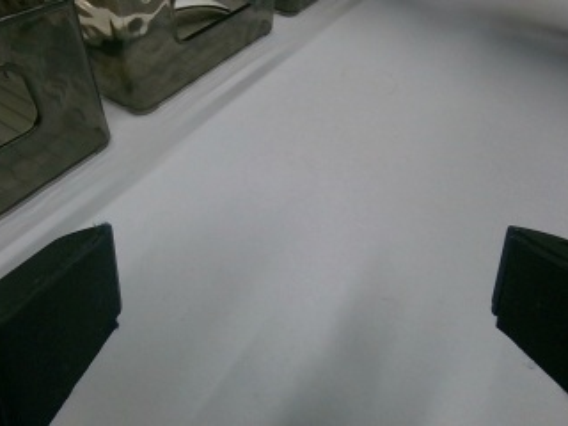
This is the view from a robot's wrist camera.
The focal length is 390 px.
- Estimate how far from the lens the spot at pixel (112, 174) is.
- 7.7 inches
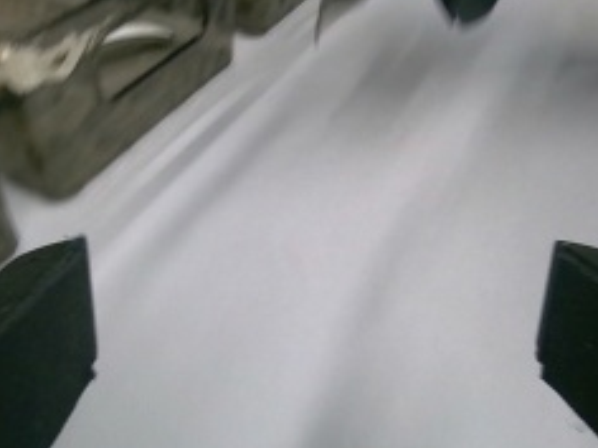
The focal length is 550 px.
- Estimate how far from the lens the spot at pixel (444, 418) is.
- 7.2 inches
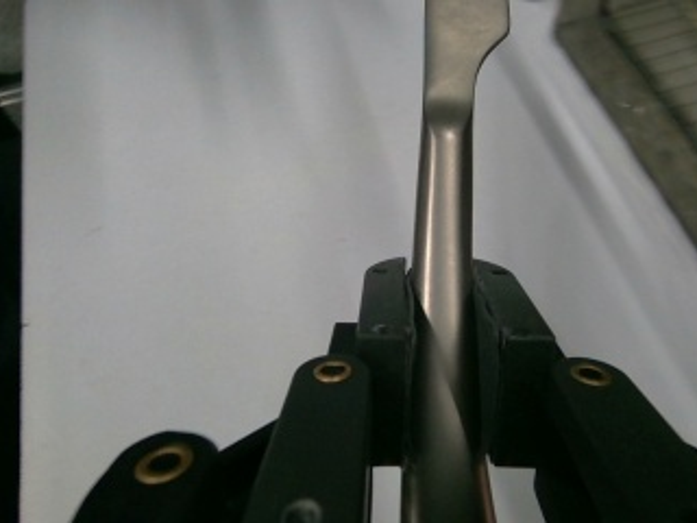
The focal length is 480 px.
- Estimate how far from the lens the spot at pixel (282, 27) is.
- 9.8 inches
